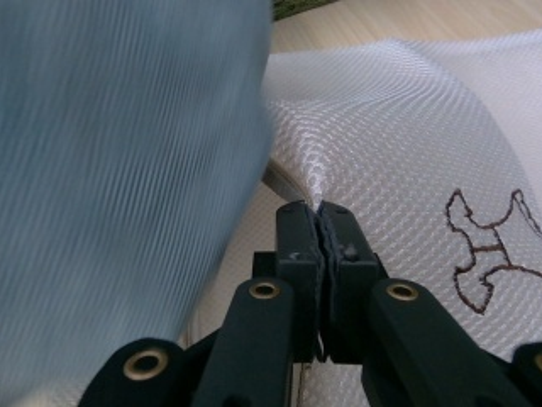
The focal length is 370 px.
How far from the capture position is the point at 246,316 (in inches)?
2.52

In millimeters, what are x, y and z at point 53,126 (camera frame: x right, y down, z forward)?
(-50, -18, 85)

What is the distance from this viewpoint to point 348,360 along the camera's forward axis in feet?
0.262

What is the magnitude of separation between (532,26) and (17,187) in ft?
1.318

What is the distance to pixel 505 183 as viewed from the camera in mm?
186

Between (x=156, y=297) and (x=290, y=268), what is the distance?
0.063 metres

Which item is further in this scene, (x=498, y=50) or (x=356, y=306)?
(x=498, y=50)

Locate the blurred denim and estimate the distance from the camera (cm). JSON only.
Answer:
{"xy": [75, 195], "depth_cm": 9.2}

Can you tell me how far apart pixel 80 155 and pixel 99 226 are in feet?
0.063

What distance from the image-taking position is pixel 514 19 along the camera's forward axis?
1.061ft

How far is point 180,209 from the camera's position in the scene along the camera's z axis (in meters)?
0.115

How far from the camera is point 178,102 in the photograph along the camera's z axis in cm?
10.4

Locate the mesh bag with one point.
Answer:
[439,153]

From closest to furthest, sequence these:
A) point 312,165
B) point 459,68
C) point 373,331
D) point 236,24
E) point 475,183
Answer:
point 373,331
point 236,24
point 312,165
point 475,183
point 459,68

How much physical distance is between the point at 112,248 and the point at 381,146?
0.115m

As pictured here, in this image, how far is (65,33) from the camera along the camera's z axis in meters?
0.080

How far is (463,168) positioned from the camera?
0.174m

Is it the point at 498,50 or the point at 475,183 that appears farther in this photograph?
the point at 498,50

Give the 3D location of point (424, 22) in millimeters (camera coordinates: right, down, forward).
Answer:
(137, -162, 327)
